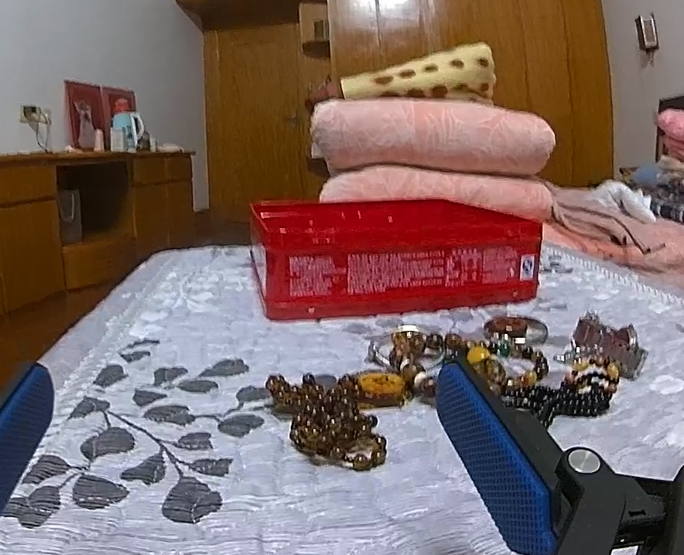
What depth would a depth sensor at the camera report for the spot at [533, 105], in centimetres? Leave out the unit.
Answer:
330.7
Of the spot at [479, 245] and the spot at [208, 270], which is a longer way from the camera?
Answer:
spot at [208, 270]
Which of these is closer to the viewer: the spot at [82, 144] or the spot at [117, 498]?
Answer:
spot at [117, 498]
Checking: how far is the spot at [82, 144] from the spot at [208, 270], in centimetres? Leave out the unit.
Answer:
251.0
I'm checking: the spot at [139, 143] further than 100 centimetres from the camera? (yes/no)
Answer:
yes
